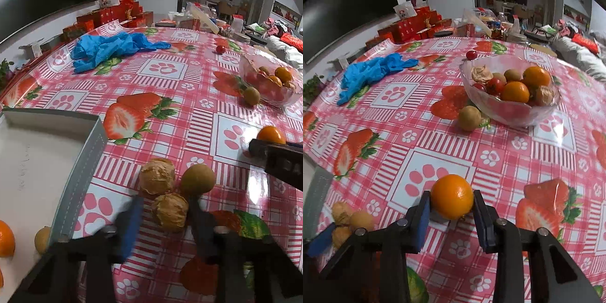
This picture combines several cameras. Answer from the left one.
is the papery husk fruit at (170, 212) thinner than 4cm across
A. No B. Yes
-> B
